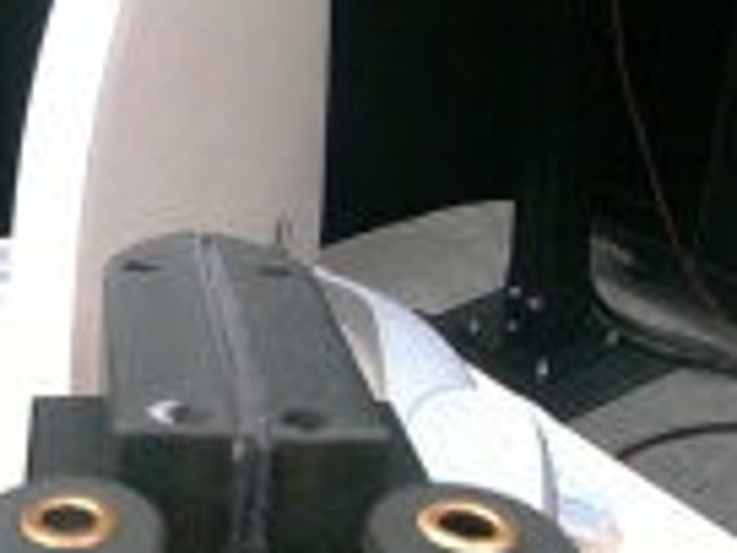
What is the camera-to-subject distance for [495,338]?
1824 millimetres

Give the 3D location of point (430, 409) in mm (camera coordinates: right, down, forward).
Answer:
(11, 26, 238)

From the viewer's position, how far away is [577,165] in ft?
5.569

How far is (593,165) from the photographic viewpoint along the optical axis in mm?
1725

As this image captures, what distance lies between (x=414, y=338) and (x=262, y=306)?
16.1cm

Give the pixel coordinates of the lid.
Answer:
(181, 84)

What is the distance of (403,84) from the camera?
5.575 feet

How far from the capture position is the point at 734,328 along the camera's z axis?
1.793 metres

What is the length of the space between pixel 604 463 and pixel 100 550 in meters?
0.566

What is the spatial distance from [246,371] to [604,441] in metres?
1.614

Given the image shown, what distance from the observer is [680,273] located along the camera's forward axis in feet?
5.902

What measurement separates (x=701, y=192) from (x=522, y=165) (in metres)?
0.232

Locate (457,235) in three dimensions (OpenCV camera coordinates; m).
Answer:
(0.127, -0.064, 1.923)

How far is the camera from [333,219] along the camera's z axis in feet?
5.715

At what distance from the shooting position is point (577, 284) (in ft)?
5.861
